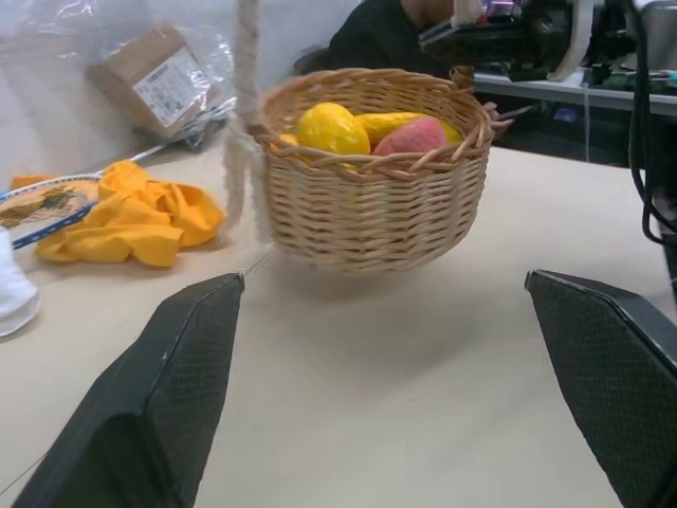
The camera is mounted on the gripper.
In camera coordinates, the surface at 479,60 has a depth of 30.6 cm.
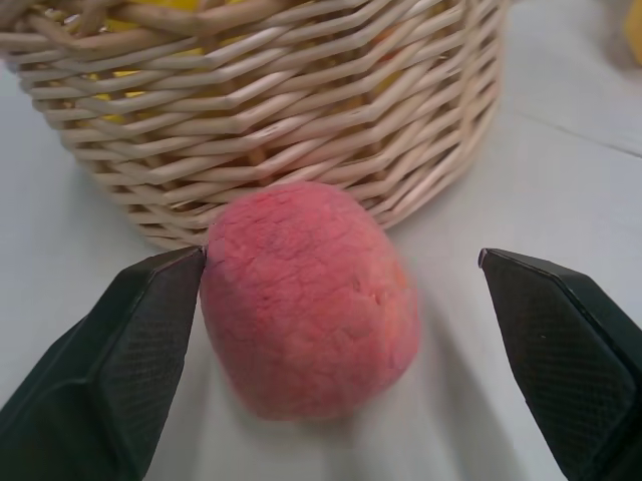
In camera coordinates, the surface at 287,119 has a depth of 11.2 cm.
